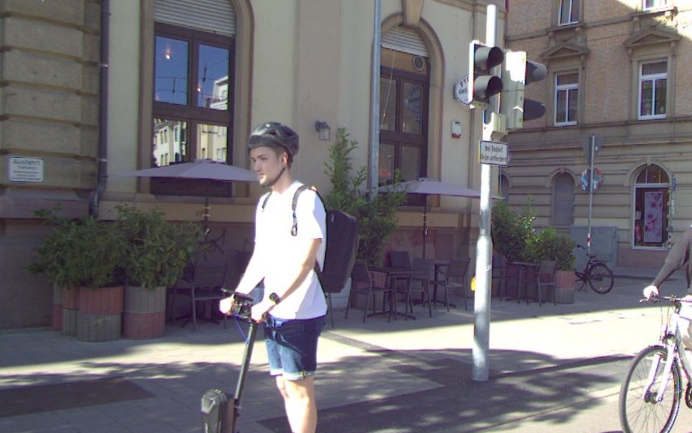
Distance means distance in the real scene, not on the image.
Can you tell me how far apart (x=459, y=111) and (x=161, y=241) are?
721 centimetres

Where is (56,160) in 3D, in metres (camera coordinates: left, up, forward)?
(3.69, 0.69, 9.44)

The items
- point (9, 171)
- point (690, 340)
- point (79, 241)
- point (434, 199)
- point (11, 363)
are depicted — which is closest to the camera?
point (690, 340)

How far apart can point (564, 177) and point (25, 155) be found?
2283 centimetres

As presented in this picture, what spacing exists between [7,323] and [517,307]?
7780mm

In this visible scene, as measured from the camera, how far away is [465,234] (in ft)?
46.1

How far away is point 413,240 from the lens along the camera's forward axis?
13.3m

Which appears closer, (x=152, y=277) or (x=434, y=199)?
(x=152, y=277)

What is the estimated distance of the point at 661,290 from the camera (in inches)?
204

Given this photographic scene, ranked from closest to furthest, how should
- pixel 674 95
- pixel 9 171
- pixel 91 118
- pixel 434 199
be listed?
pixel 9 171, pixel 91 118, pixel 434 199, pixel 674 95

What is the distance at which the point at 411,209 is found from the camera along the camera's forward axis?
13.0 m

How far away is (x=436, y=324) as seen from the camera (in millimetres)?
9933

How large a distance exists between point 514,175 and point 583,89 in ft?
14.1

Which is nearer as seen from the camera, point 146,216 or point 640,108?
point 146,216

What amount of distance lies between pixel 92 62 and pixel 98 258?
295 cm

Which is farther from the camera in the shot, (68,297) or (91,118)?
(91,118)

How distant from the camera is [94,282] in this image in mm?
8301

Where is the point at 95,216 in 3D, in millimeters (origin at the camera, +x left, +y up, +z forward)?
(2980, 1, 8752)

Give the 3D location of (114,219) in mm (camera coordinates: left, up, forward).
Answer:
(3116, -38, 9925)

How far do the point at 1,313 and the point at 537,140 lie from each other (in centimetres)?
2332

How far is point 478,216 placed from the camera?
45.6 feet

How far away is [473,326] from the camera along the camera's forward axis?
9.84 meters

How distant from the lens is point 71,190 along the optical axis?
378 inches
